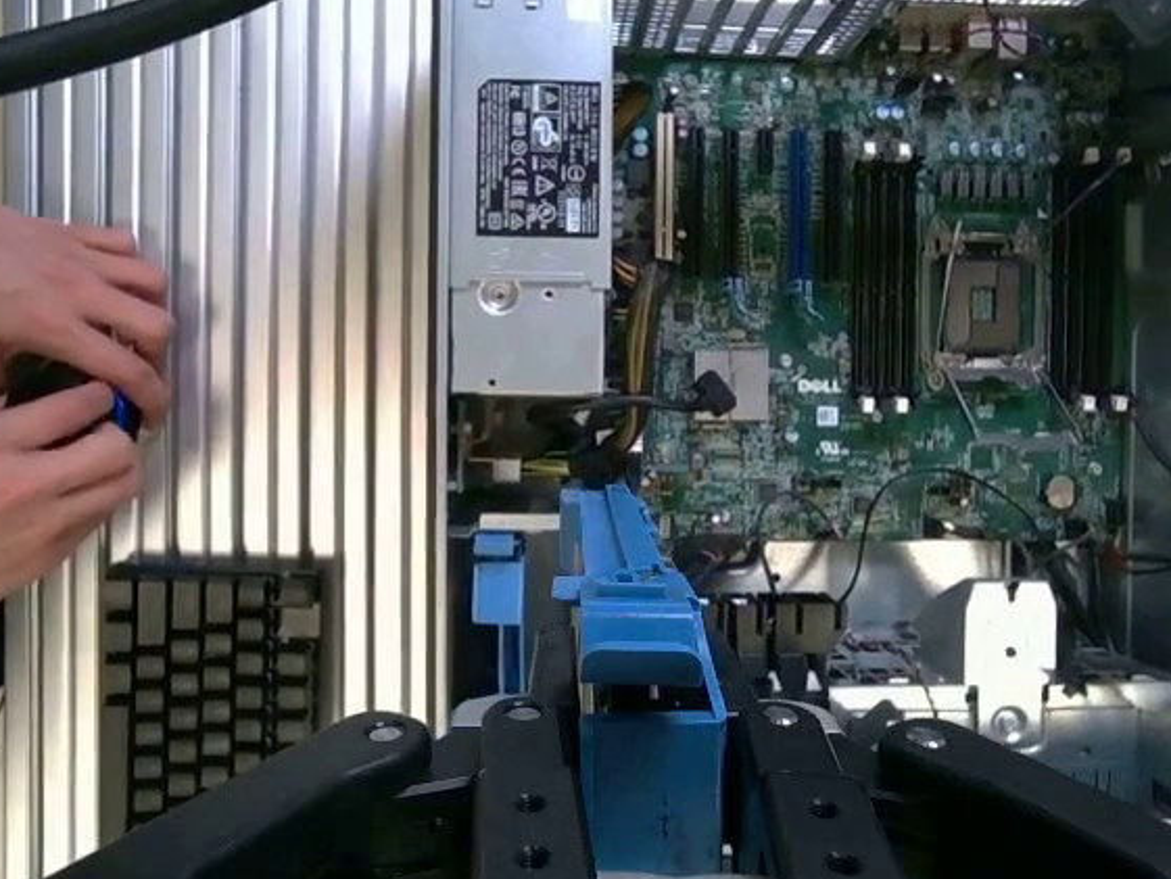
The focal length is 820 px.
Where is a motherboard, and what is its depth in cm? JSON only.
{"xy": [883, 272], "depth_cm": 49.2}
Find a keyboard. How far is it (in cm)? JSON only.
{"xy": [205, 679], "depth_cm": 46.5}
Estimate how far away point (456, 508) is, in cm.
36.0
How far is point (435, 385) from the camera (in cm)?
34.0
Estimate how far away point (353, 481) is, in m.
0.50
